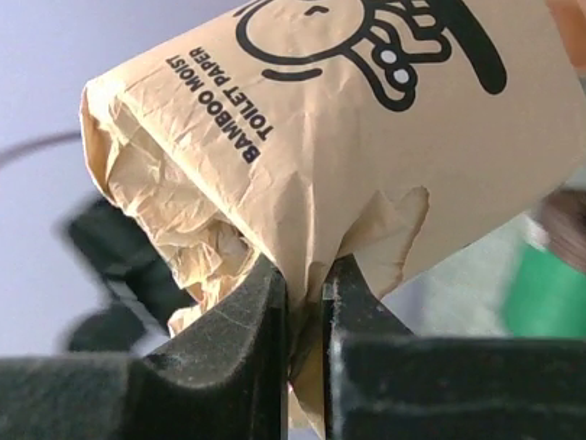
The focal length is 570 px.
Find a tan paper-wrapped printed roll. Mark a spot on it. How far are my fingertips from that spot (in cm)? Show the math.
Where the fingertips would meet: pixel (327, 251), depth ≈ 14.9 cm
Tan paper-wrapped printed roll: pixel (343, 119), depth ≈ 12.9 cm
Forward = object depth - fingertip depth = 12.9 - 14.9 = -2.0 cm
Right of the fingertips ≈ 0.4 cm
Down from the fingertips ≈ -3.2 cm
Total distance = sqrt(forward^2 + right^2 + down^2) = sqrt((-2.0)^2 + 0.4^2 + (-3.2)^2) = 3.8 cm
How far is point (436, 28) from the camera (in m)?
0.145
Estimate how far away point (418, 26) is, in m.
0.144
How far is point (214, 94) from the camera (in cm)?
13.3
